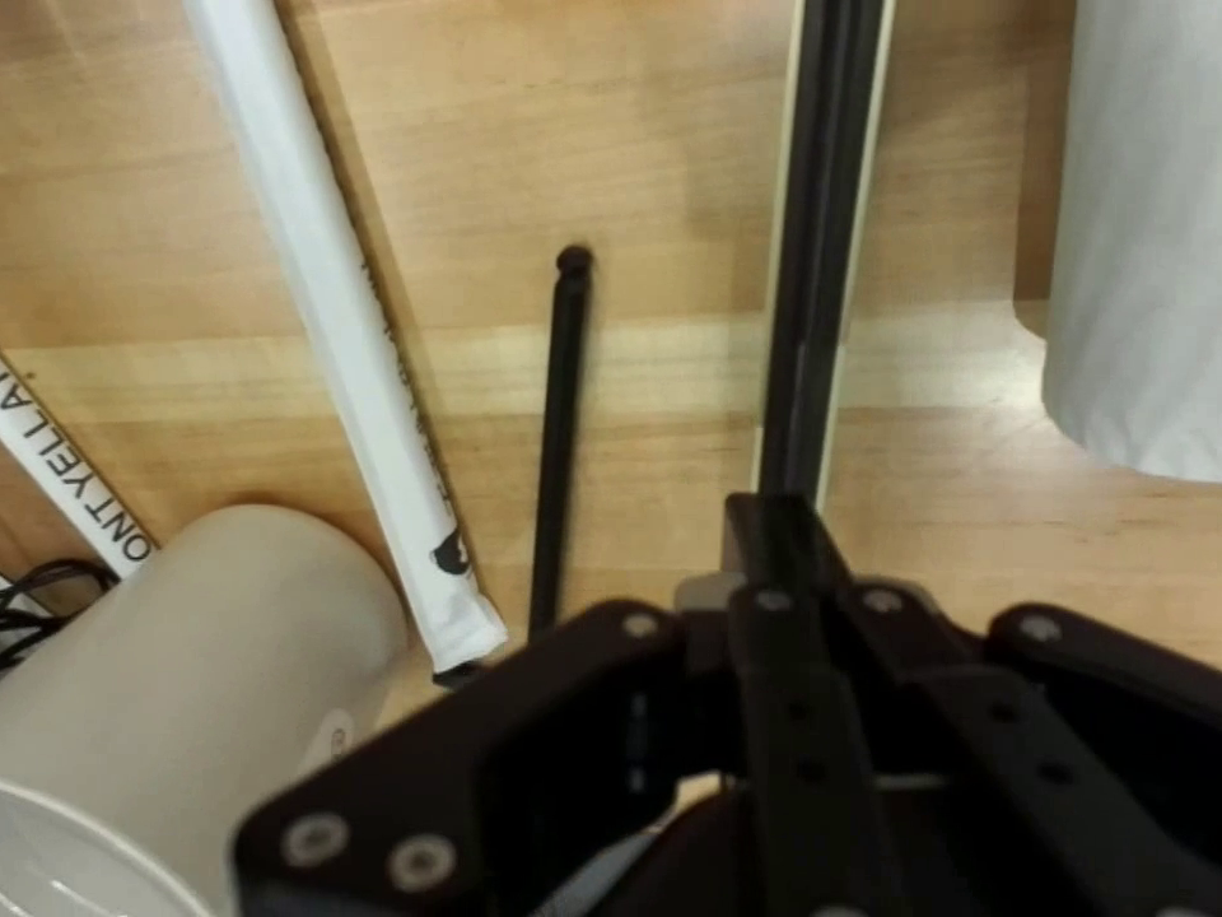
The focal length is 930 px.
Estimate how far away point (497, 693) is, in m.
0.104
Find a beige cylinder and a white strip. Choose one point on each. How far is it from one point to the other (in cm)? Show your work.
Beige cylinder: at (60, 810), depth ~ 20.6 cm
White strip: at (246, 61), depth ~ 21.2 cm
Offset across the image ~ 17.2 cm
Depth offset = 21.2 - 20.6 = 0.6 cm
Total distance = sqrt(offset across the image**2 + depth offset**2) = sqrt(17.2**2 + 0.6**2) = 17.2 cm
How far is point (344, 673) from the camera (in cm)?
27.9
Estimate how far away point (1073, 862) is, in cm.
7.3
